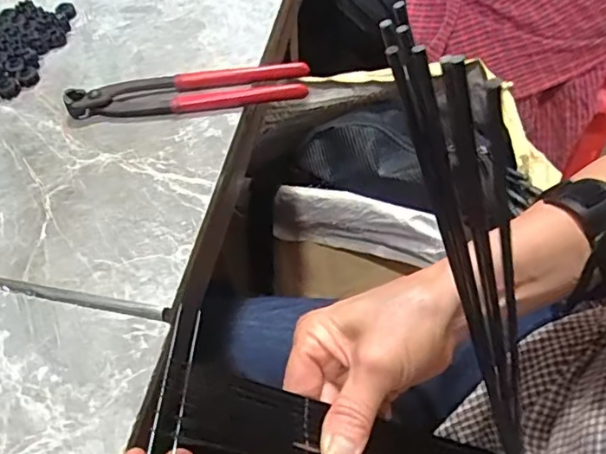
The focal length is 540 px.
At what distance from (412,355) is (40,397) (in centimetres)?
21.9

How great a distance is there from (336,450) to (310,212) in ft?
1.35

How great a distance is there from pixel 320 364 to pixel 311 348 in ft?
0.04

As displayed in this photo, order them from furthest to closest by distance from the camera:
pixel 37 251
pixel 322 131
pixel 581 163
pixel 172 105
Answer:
pixel 581 163 → pixel 322 131 → pixel 172 105 → pixel 37 251

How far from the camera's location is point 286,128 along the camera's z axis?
2.317 ft

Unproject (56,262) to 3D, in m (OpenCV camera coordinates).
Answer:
(-0.172, 0.025, 0.365)

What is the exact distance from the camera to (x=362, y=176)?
0.64 meters

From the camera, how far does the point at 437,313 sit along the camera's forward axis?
301 mm

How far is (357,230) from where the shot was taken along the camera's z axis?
65.9 cm

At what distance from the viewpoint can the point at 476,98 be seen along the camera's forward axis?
2.140 ft

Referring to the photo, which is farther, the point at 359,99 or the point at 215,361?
the point at 359,99

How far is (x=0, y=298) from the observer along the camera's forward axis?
35.1 cm

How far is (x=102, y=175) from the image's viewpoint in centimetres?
41.0

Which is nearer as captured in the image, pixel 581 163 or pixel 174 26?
pixel 174 26

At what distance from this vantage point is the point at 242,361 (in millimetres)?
466

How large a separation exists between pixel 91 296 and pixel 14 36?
30.1cm

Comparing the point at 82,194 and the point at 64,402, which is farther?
the point at 82,194

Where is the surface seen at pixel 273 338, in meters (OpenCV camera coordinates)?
(-0.027, 0.098, 0.471)

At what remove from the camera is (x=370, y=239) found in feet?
2.17

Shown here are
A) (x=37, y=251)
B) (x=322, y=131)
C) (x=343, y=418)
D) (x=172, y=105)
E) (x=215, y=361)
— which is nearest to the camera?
(x=343, y=418)

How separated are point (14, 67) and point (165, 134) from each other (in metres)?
0.17

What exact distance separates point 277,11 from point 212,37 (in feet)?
0.23

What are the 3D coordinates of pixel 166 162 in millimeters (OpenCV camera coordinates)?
(-107, -51, 415)
